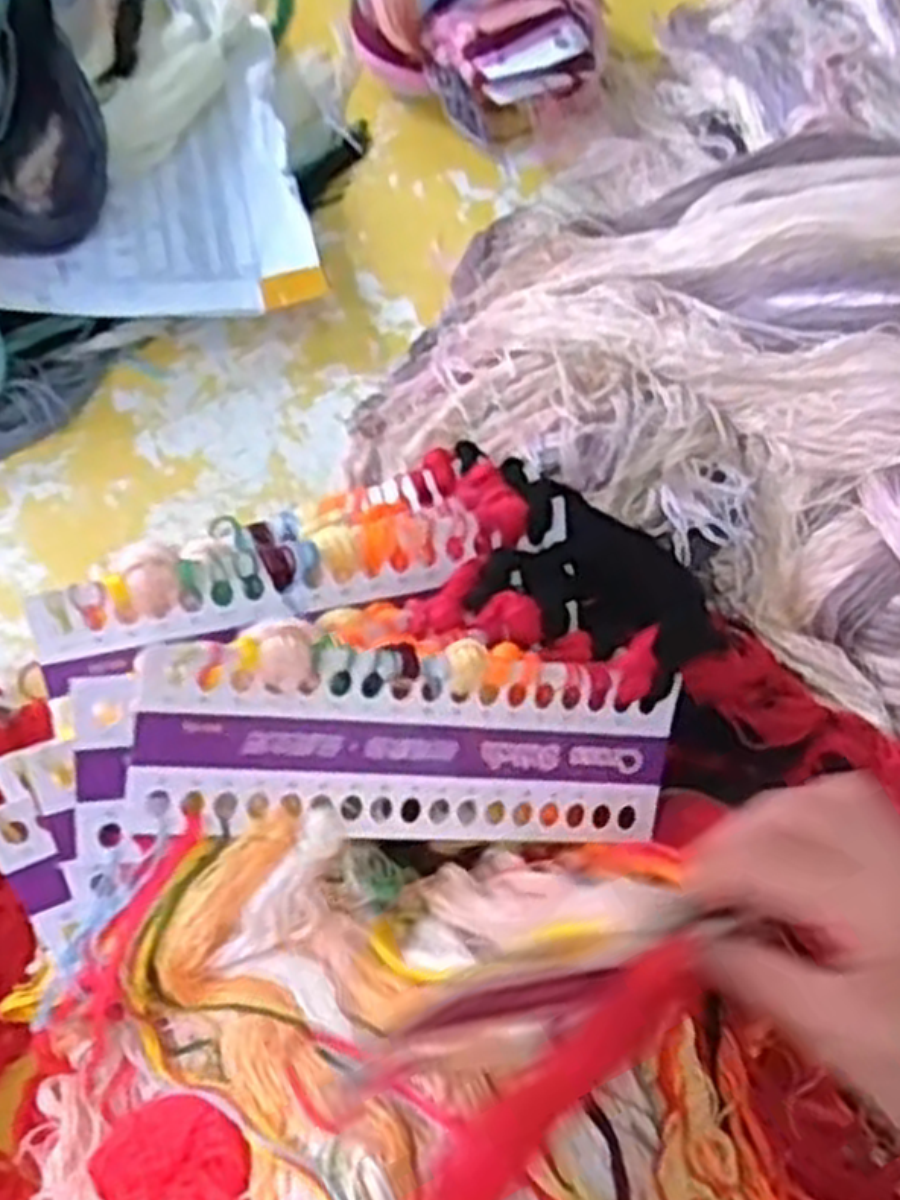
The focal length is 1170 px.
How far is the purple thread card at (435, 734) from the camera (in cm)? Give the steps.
Endpoints: (131, 724), (667, 748)
Physical size ≈ 23.6 cm
Apparent size = √((667 - 131)² + (748 - 724)²) = 537 px
Depth = focal length × physical size / apparent size = 1170 × 23.6 / 537 = 51.4 cm
